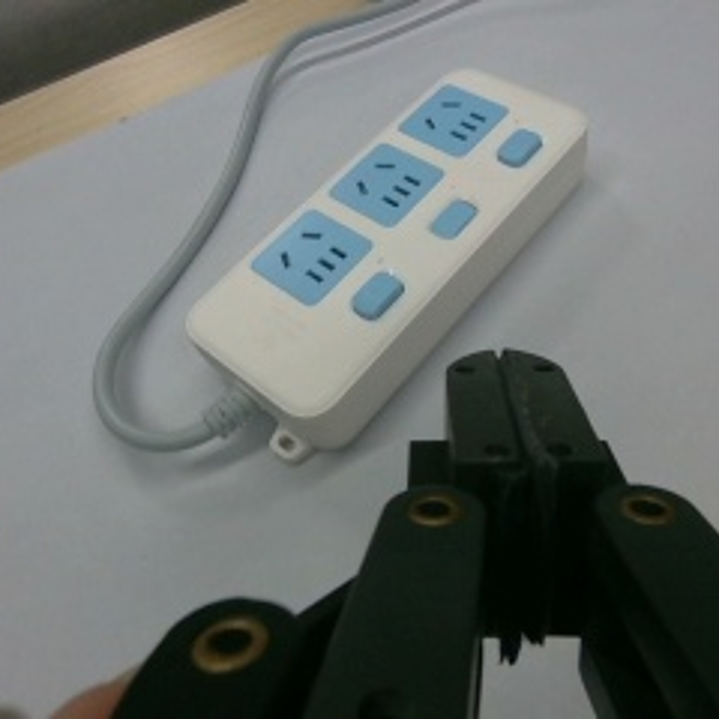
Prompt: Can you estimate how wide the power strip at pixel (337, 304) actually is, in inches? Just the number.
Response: 2.9

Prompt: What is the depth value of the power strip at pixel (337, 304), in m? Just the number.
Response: 0.224

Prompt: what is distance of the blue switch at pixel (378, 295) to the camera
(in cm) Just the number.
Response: 22.1

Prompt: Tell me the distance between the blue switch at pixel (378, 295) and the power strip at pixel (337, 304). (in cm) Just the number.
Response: 1.5

